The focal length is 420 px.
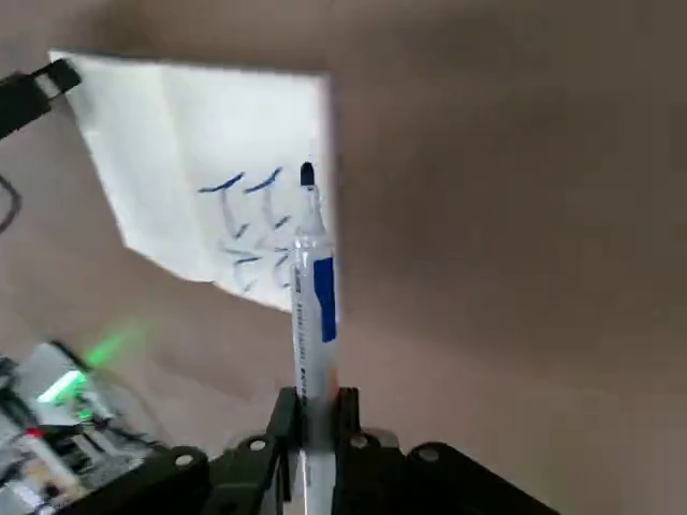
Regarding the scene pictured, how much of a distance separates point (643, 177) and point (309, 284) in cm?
17.9

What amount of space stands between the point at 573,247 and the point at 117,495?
0.24m

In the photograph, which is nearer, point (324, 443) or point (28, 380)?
point (324, 443)

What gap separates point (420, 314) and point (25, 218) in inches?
24.06

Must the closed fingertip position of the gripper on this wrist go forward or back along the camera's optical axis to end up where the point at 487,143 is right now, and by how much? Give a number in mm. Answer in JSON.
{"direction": "forward", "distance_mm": 74}

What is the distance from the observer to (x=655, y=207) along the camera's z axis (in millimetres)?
205

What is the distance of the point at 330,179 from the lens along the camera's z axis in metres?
0.29

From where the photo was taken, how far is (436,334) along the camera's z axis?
1.076ft

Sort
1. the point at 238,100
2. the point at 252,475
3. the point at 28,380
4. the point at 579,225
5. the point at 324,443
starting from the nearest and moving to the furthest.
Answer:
the point at 252,475 → the point at 324,443 → the point at 579,225 → the point at 238,100 → the point at 28,380

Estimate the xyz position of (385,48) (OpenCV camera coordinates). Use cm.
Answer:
(2.3, -11.7, 23.0)

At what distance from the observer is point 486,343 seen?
1.009 feet

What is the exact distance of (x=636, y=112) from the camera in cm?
18.9

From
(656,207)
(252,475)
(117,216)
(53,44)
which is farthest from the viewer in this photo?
(117,216)

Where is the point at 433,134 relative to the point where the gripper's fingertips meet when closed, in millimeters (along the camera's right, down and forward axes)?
(60, -128, 87)

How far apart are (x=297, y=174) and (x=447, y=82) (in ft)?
0.41

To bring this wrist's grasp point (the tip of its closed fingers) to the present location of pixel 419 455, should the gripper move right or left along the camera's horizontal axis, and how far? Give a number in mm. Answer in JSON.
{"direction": "right", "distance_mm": 27}

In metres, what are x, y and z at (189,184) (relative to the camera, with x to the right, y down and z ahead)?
(-0.137, -0.067, 0.365)

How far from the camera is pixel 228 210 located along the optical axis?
0.36 metres

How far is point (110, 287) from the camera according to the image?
1.952 feet

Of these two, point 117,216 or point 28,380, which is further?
point 28,380

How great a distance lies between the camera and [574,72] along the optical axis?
0.630ft

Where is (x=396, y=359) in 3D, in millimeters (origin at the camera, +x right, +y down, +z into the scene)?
(46, 89, 370)

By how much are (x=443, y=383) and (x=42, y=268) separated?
68.2 centimetres

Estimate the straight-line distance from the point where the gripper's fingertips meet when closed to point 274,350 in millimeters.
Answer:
321

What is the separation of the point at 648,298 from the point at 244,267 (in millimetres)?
313

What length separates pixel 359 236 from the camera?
313 millimetres

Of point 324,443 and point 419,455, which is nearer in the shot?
point 419,455
